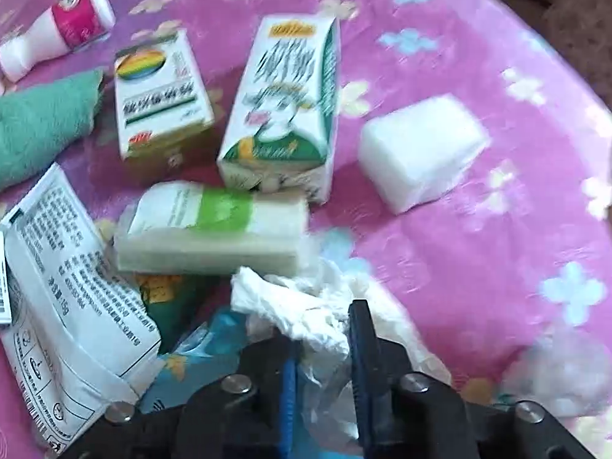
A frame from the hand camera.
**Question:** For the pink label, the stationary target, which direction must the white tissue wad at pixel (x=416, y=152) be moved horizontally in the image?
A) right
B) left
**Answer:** B

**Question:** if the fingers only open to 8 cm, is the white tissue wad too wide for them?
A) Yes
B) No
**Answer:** B

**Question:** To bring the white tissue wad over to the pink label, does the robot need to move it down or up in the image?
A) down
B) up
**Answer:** B

